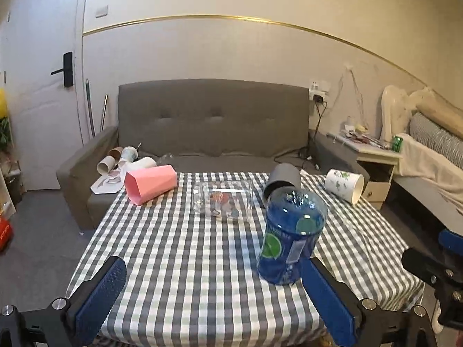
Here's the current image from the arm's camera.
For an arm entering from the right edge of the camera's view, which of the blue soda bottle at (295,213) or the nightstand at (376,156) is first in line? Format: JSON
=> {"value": "the nightstand"}
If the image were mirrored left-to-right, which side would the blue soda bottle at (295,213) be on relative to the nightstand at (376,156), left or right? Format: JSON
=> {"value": "right"}
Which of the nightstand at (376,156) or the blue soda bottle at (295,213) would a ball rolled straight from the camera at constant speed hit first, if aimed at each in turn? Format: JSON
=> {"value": "the blue soda bottle"}
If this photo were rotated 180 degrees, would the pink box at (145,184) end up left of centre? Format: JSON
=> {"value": "no"}
